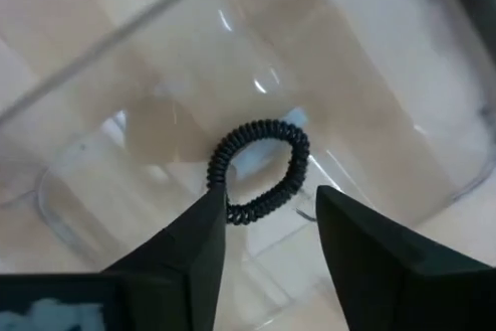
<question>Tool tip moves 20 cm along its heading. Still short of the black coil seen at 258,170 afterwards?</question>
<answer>No</answer>
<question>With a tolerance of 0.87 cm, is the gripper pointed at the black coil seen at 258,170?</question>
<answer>No</answer>
